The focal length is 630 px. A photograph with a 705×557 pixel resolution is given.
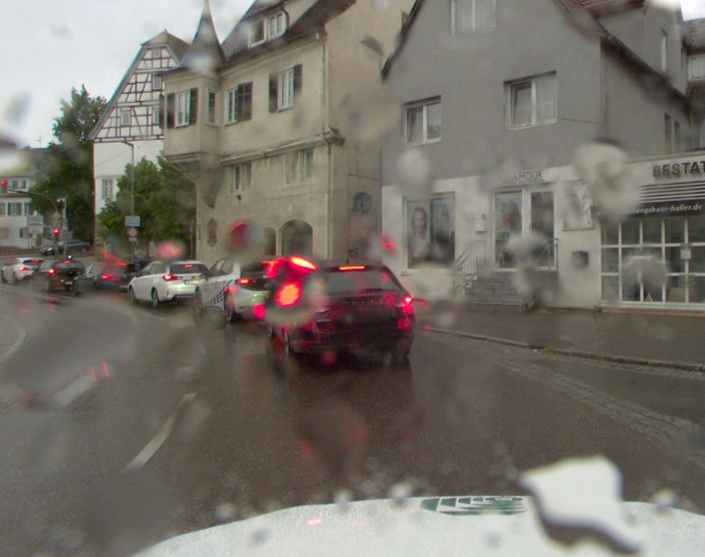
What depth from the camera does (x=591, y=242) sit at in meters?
15.0

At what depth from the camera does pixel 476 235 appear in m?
17.6

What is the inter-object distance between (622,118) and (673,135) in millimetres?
5403

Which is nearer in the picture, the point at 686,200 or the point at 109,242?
the point at 686,200

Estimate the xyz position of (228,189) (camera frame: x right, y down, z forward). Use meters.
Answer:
(-4.92, -3.77, 27.84)

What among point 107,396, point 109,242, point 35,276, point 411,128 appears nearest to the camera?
point 107,396

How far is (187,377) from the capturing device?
871 cm

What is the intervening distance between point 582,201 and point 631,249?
174 cm

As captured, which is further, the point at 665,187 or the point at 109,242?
the point at 109,242

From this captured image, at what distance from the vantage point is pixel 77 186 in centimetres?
7449

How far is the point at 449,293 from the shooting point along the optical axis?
1842 centimetres

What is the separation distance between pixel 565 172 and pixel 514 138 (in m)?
1.89

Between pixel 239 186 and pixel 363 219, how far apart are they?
692 cm

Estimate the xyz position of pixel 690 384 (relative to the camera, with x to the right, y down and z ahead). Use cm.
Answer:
(398, 123, 681)

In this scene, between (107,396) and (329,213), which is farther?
(329,213)

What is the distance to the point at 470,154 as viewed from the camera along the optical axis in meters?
17.7

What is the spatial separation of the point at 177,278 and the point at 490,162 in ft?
32.9

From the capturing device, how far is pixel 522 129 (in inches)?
647

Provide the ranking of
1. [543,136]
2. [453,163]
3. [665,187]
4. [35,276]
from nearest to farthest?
1. [665,187]
2. [543,136]
3. [453,163]
4. [35,276]

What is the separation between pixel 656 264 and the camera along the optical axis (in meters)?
14.2

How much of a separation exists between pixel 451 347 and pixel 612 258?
6812 mm

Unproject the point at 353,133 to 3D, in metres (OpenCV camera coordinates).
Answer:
(0.22, -5.22, 23.03)

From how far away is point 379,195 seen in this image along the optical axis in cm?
2434
